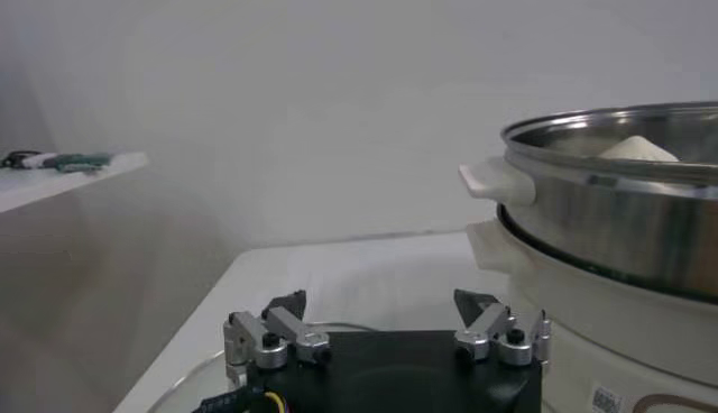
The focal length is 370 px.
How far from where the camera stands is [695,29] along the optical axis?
55.3 centimetres

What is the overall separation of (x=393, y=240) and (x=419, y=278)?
142 millimetres

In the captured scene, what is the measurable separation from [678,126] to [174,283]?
830 mm

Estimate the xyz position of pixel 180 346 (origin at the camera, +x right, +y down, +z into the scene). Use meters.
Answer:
(-0.224, 0.166, 0.448)

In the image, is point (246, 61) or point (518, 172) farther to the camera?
point (246, 61)

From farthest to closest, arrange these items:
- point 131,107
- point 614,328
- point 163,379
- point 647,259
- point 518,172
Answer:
point 131,107
point 163,379
point 518,172
point 614,328
point 647,259

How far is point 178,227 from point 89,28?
1.165ft

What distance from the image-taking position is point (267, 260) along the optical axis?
25.41 inches

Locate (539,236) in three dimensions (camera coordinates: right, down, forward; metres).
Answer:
(0.128, 0.019, 0.266)

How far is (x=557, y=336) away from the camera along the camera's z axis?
0.887 ft

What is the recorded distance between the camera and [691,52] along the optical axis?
0.564m

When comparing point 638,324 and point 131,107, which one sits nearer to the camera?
point 638,324

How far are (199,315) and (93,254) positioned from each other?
1.271 ft

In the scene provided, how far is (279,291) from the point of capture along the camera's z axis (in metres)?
0.543

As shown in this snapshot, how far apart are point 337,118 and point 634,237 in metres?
0.490

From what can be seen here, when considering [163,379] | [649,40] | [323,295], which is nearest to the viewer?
[163,379]

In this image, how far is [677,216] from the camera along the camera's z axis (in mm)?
185

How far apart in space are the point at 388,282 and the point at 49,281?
718 mm

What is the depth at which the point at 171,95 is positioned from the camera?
61.8 centimetres

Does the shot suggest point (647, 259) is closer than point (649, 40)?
Yes

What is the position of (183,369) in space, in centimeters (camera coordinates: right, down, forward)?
(-19.9, 17.7, 40.6)

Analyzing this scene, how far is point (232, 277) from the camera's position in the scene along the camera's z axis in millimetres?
601

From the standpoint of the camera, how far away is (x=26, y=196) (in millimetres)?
381
